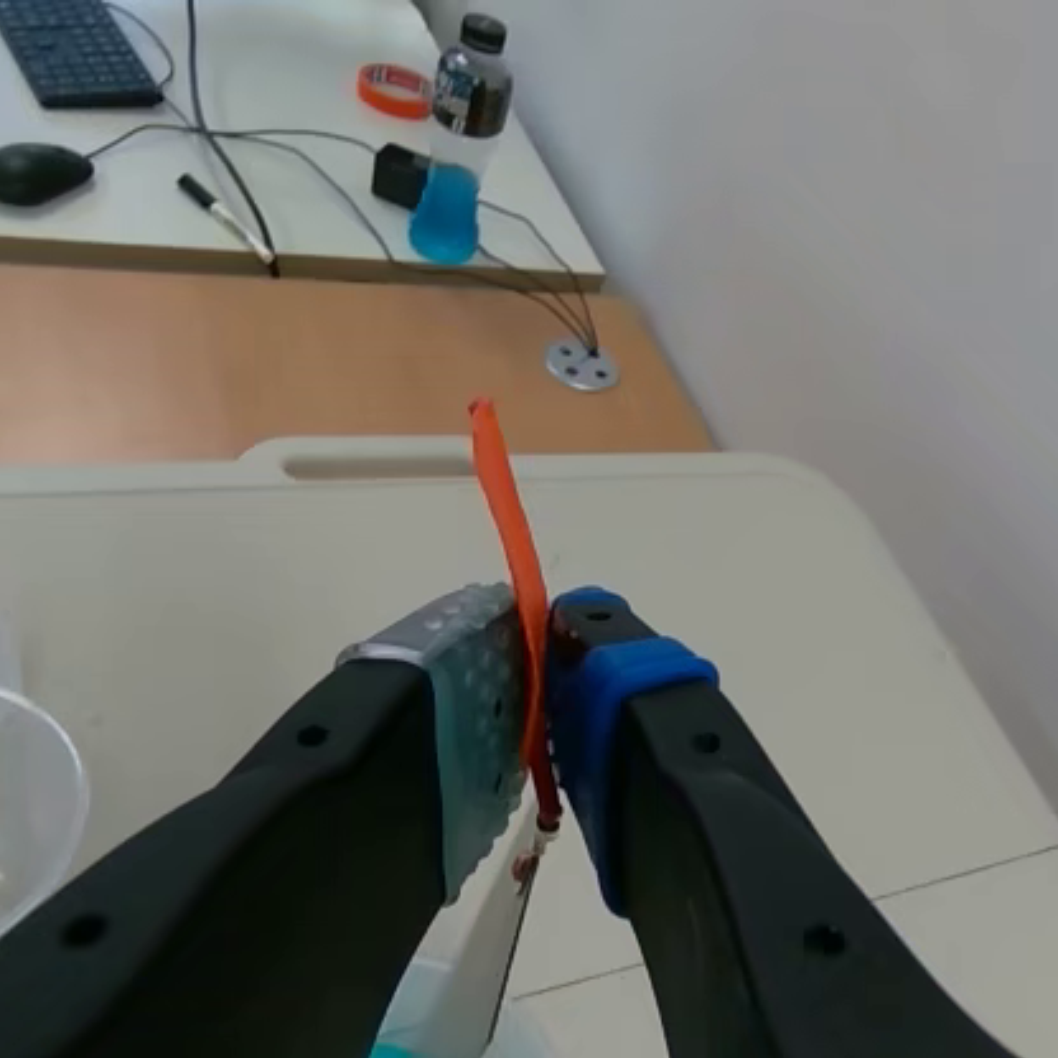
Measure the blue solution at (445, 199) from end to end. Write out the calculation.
True size ≈ 9.1 cm
Edges: (445, 164), (445, 263)
Size in pixels = 263 − 164 = 99 px
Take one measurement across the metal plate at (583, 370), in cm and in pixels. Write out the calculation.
True size ≈ 6.6 cm
Edges: (548, 364), (614, 364)
Size in pixels = 614 − 548 = 66 px
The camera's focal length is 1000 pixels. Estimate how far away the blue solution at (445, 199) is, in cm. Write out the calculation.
Depth = focal length × true size ÷ size in pixels = 1000 × 9.1 ÷ 99 = 91.9 cm
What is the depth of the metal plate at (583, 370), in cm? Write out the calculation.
Depth = focal length × true size ÷ size in pixels = 1000 × 6.6 ÷ 66 = 100.0 cm
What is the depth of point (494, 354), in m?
0.927
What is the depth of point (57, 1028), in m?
0.055
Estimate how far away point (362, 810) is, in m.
0.088
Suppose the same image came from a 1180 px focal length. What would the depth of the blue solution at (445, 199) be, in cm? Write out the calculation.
Depth = focal length × true size ÷ size in pixels = 1180 × 9.1 ÷ 99 = 108.5 cm
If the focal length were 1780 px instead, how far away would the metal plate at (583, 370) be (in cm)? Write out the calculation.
Depth = focal length × true size ÷ size in pixels = 1780 × 6.6 ÷ 66 = 178.0 cm
